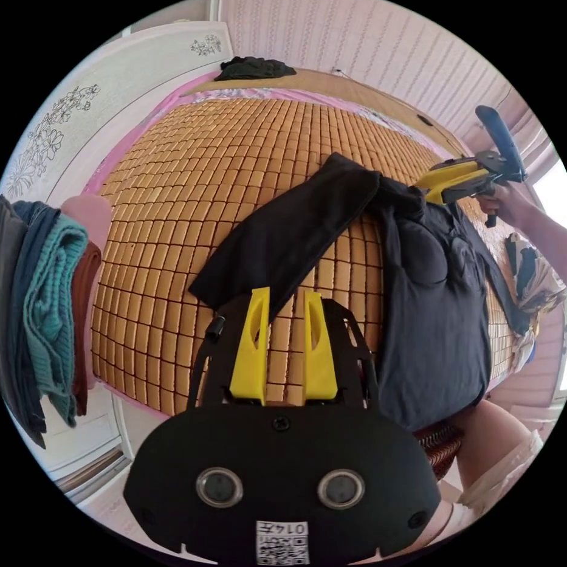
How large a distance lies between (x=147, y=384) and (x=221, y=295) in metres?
0.176

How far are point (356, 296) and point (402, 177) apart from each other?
14.01 inches

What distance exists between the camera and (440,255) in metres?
0.238

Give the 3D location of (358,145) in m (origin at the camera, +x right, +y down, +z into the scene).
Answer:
(0.192, -0.362, 0.336)

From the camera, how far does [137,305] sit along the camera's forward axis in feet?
0.668

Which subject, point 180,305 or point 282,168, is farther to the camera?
point 282,168

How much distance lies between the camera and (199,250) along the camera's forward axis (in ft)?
0.758

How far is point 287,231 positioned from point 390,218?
18.7 cm

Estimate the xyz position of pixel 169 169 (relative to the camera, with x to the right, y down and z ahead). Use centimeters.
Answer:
(-24.9, -24.9, 27.6)

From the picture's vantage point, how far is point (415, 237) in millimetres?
245

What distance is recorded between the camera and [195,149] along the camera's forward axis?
29.6 cm

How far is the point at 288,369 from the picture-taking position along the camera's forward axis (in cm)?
19.8

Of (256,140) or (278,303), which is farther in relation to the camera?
(256,140)

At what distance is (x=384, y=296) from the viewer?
22.9cm

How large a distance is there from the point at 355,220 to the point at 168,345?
341 mm

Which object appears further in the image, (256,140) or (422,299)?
(256,140)

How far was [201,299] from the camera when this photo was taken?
0.211 metres

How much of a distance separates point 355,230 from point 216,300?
0.764 ft

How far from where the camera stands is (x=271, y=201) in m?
0.256

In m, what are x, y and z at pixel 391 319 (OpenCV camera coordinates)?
(0.156, 0.051, 0.216)

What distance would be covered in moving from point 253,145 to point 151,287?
1.128 ft
